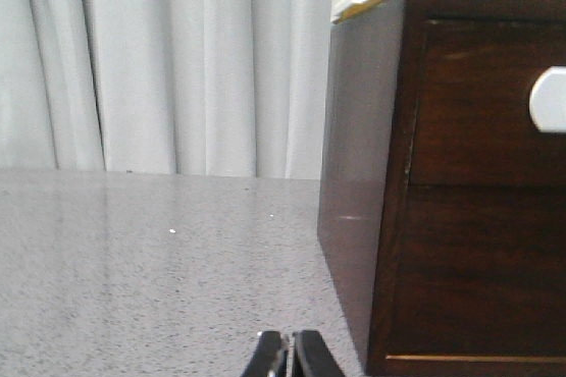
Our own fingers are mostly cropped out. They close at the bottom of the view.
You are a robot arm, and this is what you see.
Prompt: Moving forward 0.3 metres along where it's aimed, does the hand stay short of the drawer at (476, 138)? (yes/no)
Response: no

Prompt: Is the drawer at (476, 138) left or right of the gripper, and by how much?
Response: right: 0.098 metres

